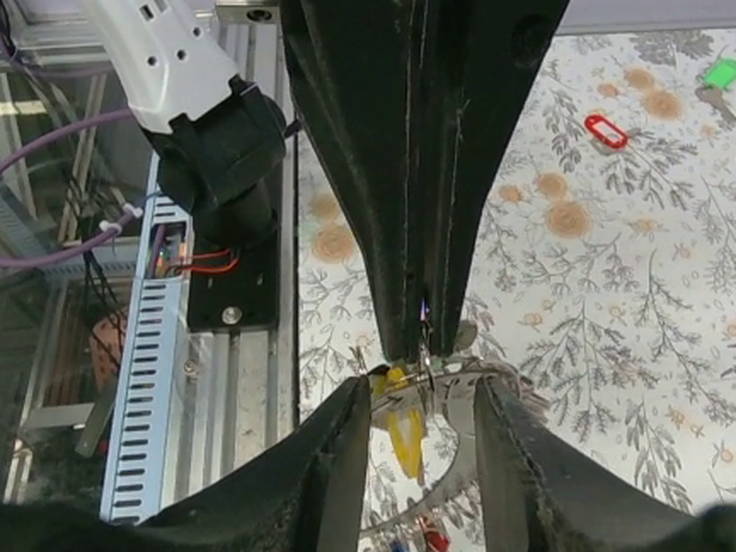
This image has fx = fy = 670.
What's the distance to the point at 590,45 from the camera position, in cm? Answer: approx. 69.3 cm
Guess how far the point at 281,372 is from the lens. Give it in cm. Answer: approx. 50.8 cm
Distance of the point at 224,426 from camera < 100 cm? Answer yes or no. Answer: yes
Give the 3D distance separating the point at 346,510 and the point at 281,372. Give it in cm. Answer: approx. 41.7 cm
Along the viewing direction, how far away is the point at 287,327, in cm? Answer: approx. 52.9 cm
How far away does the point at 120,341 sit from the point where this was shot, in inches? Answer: approx. 21.1 in
